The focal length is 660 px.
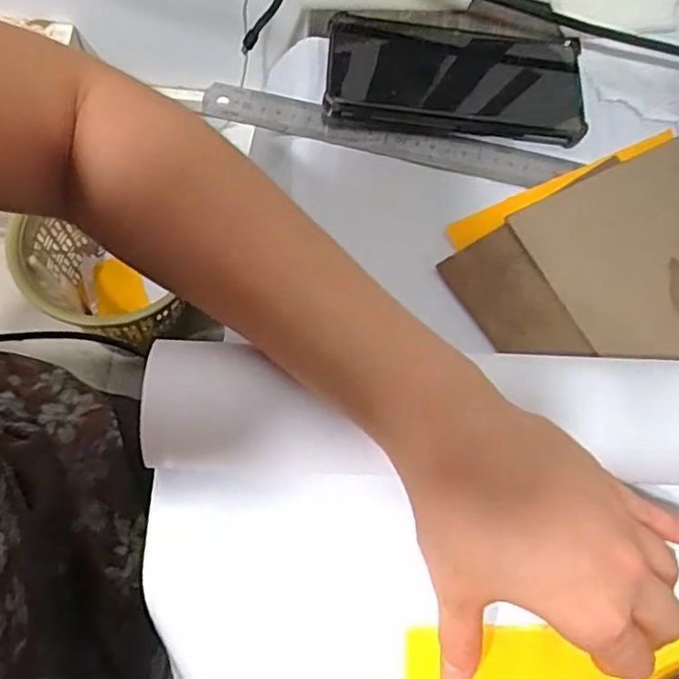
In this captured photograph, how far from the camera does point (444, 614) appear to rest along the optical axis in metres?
0.294

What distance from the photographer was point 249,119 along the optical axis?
40.8cm

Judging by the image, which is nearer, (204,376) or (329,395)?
(329,395)

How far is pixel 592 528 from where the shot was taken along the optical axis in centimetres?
26.0

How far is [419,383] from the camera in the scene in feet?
0.834

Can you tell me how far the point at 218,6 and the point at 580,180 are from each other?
1.403 ft

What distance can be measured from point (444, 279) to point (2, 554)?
10.39 inches

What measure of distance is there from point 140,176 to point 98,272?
0.836 meters

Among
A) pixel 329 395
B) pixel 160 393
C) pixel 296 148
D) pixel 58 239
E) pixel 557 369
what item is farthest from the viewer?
pixel 58 239

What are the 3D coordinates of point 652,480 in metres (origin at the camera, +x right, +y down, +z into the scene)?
(0.149, 0.066, 0.335)

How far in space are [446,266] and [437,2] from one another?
0.200 meters

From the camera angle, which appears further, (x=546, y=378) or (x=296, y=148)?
(x=296, y=148)

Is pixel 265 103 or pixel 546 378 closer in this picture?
pixel 546 378

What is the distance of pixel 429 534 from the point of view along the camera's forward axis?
26.1cm

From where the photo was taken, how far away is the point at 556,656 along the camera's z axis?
1.070 feet

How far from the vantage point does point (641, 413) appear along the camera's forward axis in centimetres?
32.8

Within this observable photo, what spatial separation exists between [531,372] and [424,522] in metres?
0.106

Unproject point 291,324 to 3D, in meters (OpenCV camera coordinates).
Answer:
(-0.019, -0.006, 0.262)

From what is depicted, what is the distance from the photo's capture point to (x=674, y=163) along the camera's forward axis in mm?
430

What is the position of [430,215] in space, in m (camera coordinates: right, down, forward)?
(0.054, -0.075, 0.395)

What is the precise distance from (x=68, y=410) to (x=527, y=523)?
328 millimetres

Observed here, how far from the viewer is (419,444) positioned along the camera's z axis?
24.7 cm

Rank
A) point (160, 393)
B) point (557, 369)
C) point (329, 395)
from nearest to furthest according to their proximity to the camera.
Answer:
point (329, 395) → point (160, 393) → point (557, 369)
